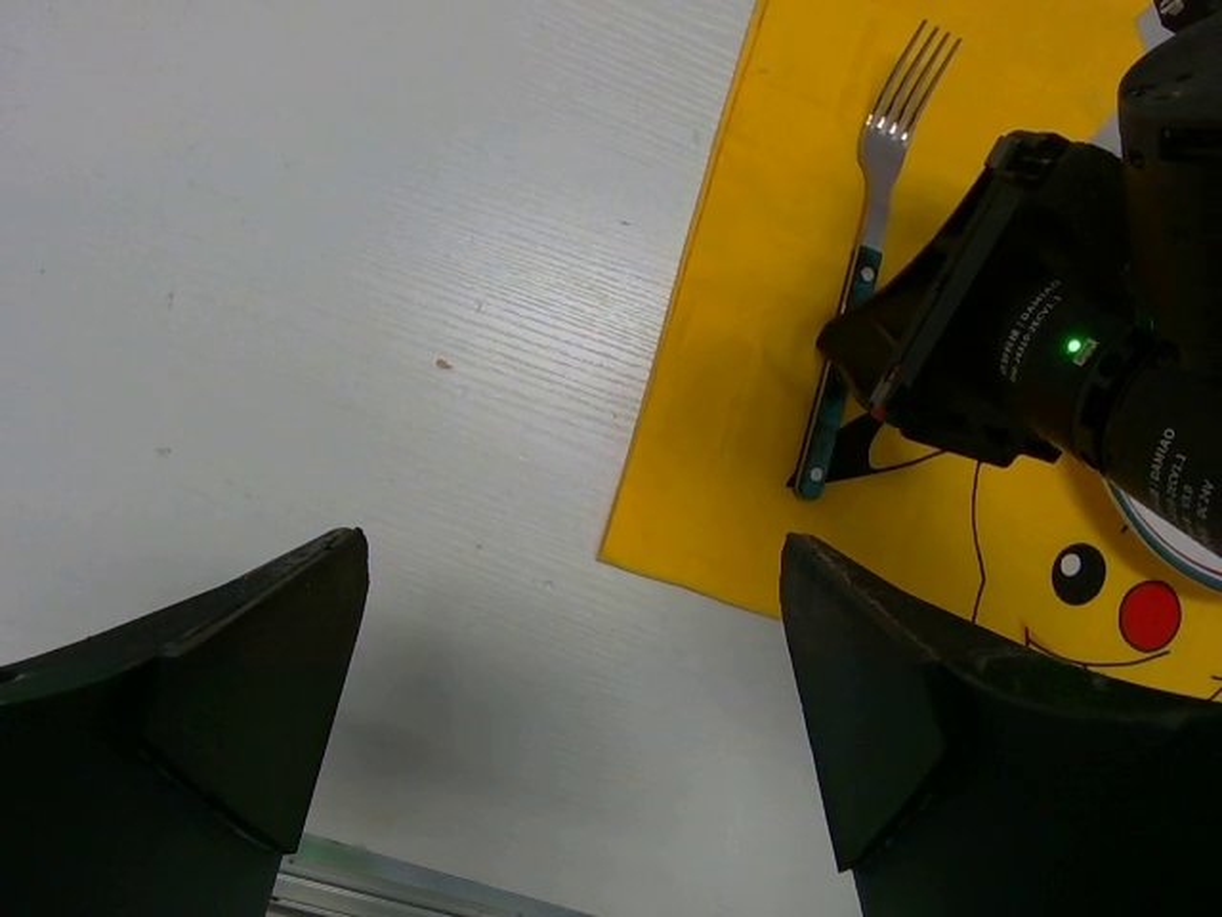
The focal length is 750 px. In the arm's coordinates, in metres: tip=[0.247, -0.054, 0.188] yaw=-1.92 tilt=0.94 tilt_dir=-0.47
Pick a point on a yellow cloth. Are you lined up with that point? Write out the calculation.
Yellow cloth: pixel (707, 507)
Where the gripper would land, going straight down: (518, 523)
Error right in the image ~ 0.084 m
Error up in the image ~ 0.007 m
Image right, in the arm's axes = (cos(yaw), sin(yaw)) = (cos(-1.92), sin(-1.92)) = (-0.342, -0.940)
Image up, in the arm's axes = (-sin(yaw), cos(yaw)) = (0.940, -0.342)
Move = error right * image right + error up * image up = 0.084 * (-0.342, -0.940) + 0.007 * (0.940, -0.342) = (-0.022, -0.081) m
Target = tip + move = (0.247, -0.054) + (-0.022, -0.081) = (0.225, -0.135) m
Length of the move = sqrt((-0.022)**2 + (-0.081)**2) = 0.084 m
Lined up (within 0.02 m)? 0.084 >= 0.02, so no
